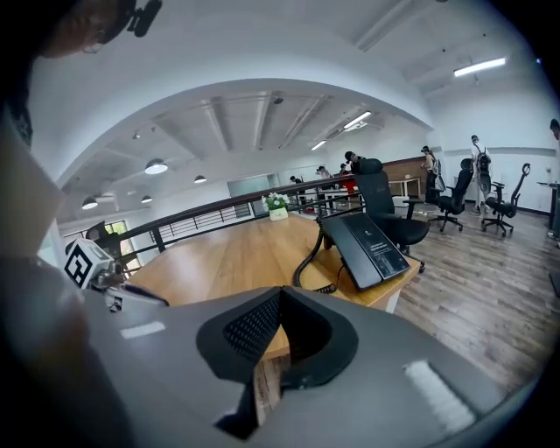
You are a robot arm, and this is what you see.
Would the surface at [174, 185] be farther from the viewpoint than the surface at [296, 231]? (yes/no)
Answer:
yes
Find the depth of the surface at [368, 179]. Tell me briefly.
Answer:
1164 millimeters.
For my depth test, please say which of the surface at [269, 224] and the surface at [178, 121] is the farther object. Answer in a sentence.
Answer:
The surface at [178, 121] is the more distant one.
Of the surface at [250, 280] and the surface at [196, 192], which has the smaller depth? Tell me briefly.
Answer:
Closer: the surface at [250, 280]
